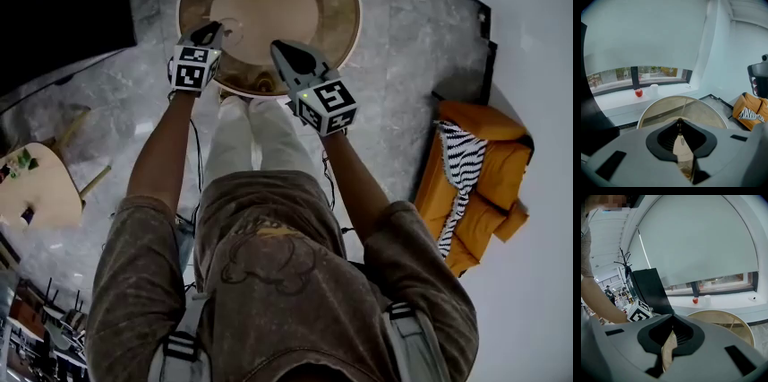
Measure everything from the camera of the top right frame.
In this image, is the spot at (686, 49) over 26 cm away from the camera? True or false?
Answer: True
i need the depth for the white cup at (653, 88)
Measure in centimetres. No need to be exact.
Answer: Maybe 58 cm.
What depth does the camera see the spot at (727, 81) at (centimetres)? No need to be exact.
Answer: Maybe 116 cm.
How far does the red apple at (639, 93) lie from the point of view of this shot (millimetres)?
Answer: Around 525 mm.
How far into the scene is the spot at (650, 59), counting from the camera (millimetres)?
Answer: I'd estimate 516 mm.
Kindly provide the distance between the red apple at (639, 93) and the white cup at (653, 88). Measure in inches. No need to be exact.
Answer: Just about 6 in.
